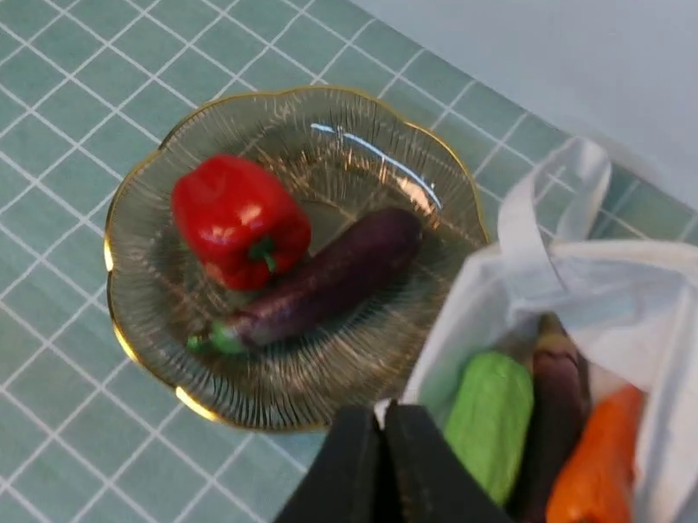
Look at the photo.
- Is pixel x=624, y=28 out past 25 inches from the camera?
- no
- Check whether the distance from the camera to pixel x=426, y=212 exceeds 10 inches.
- yes
- Do you think pixel x=460, y=138 or pixel x=562, y=9 is closer to the camera?
- pixel x=562, y=9
- Is pixel x=198, y=28 farther from the camera than pixel x=487, y=349?
- yes
- Need depth of pixel x=67, y=191 from the camera. (Unit: inches)
- 20 inches
- How far from pixel x=460, y=138 is pixel x=624, y=28? (Unit: inches)
- 5 inches
